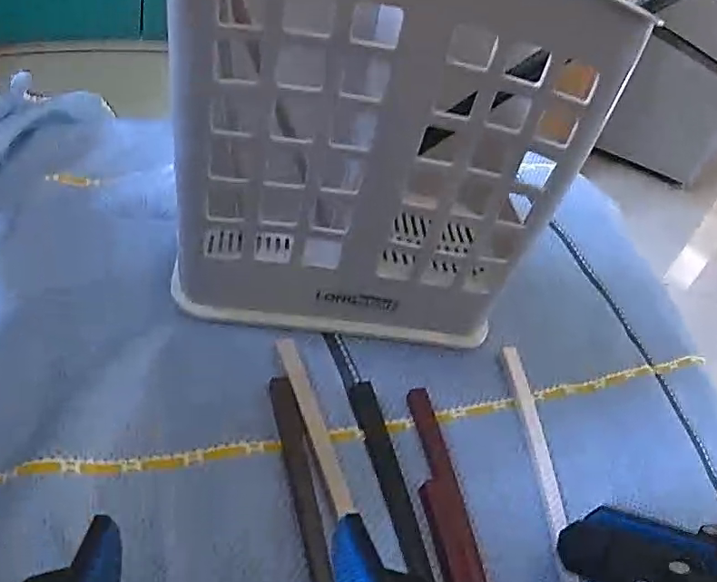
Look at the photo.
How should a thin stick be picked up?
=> Grip it gently across its narrow sides.
How much farther away does the spot at <476, 229> sit than the point located at <392, 151> in inches? Number only.
=> 1.0
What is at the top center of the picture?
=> It is a white plastic basket with square holes.
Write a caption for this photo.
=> Gripper jaws reach toward thin sticks lying on a cloth in front of a plastic basket.
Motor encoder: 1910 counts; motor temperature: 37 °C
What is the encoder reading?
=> The motor encoder reads 1910 counts.
